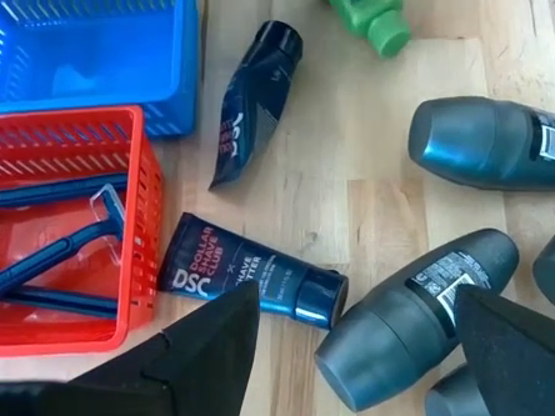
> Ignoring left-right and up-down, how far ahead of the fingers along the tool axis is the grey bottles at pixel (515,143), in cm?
10.0 cm
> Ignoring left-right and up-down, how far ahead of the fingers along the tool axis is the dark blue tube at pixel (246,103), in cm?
12.6 cm
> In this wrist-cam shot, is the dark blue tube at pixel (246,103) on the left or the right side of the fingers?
left
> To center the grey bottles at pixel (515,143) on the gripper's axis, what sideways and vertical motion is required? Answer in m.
0.083 m to the right, 0.028 m up
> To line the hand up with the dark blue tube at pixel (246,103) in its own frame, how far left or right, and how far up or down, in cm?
4.9 cm to the left, 4.5 cm up
